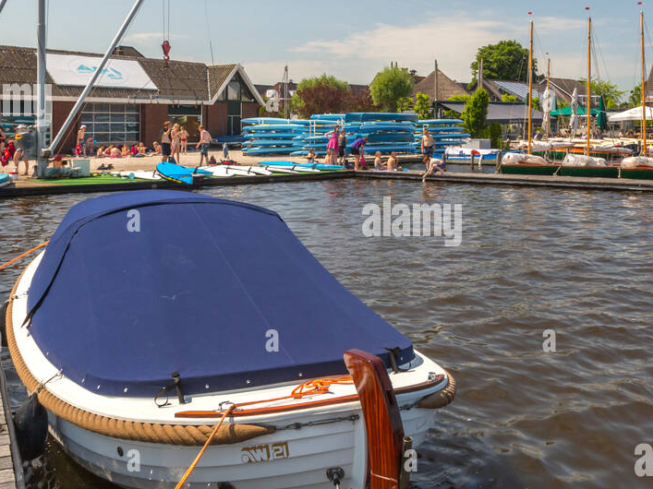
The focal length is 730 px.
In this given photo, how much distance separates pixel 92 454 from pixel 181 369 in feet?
3.85

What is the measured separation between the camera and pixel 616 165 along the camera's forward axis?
36287 millimetres

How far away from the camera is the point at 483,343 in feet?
36.8

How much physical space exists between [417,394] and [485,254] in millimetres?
13005

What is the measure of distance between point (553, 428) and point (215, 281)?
4.25 meters

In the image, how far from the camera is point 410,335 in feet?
38.2

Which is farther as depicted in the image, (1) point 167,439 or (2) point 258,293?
(2) point 258,293

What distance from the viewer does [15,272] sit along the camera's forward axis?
16.3m

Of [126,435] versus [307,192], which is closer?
[126,435]

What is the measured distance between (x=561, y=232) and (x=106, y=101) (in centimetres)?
3463

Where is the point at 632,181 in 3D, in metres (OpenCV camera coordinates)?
(14.06, -2.93, 32.45)

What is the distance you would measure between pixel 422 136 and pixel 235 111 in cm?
1430

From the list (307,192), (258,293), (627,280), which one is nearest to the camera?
(258,293)

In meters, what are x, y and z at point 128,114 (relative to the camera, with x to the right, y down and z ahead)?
(-12.63, -8.38, 49.68)

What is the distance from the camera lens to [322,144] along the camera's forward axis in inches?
1763

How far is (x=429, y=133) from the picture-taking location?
46.0 m

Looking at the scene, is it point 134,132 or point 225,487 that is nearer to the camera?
point 225,487

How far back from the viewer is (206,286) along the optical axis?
22.6 ft

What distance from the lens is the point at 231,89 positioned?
54.7 metres

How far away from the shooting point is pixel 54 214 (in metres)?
24.1

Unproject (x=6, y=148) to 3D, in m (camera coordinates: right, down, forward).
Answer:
(-14.16, -4.28, 34.82)

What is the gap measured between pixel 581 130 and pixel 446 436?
2906 inches

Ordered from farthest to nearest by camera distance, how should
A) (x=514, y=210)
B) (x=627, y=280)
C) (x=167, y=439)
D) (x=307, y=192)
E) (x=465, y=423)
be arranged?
(x=307, y=192), (x=514, y=210), (x=627, y=280), (x=465, y=423), (x=167, y=439)
